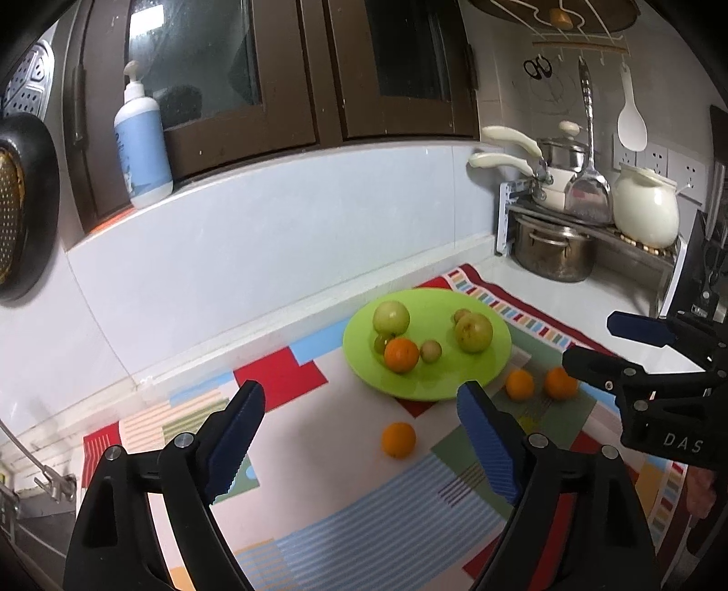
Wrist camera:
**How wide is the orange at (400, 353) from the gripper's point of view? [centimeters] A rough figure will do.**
About 4 centimetres

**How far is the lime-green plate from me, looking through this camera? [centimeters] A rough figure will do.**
About 30 centimetres

